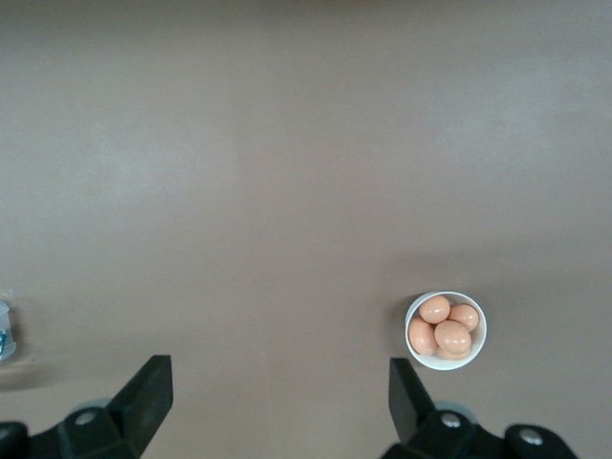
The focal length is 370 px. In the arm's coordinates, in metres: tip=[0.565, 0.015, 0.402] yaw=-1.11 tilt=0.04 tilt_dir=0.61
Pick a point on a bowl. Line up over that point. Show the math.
Bowl: pixel (434, 362)
Going straight down, the gripper lands at: (300, 248)
Error right in the image ≈ 0.195 m
Error up in the image ≈ -0.166 m
Image right, in the arm's axes = (cos(yaw), sin(yaw)) = (cos(-1.11), sin(-1.11)) = (0.445, -0.896)
Image up, in the arm's axes = (-sin(yaw), cos(yaw)) = (0.896, 0.445)
Move = error right · image right + error up · image up = 0.195 · (0.445, -0.896) + (-0.166) · (0.896, 0.445) = (-0.062, -0.249) m
Target = tip + move = (0.565, 0.015) + (-0.062, -0.249) = (0.503, -0.234) m
Length of the move = √((-0.062)² + (-0.249)²) = 0.257 m
Lined up before the move (within 0.02 m)? 0.257 ≥ 0.02, so no
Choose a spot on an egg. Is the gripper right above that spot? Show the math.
Egg: pixel (434, 310)
Going straight down, the gripper lands at: (300, 248)
Error right in the image ≈ 0.193 m
Error up in the image ≈ -0.087 m
Image right, in the arm's axes = (cos(yaw), sin(yaw)) = (cos(-1.11), sin(-1.11)) = (0.445, -0.896)
Image up, in the arm's axes = (-sin(yaw), cos(yaw)) = (0.896, 0.445)
Move = error right · image right + error up · image up = 0.193 · (0.445, -0.896) + (-0.087) · (0.896, 0.445) = (0.008, -0.212) m
Target = tip + move = (0.565, 0.015) + (0.008, -0.212) = (0.573, -0.197) m
Length of the move = √(0.008² + (-0.212)²) = 0.212 m
Lined up (within 0.02 m)? 0.212 ≥ 0.02, so no
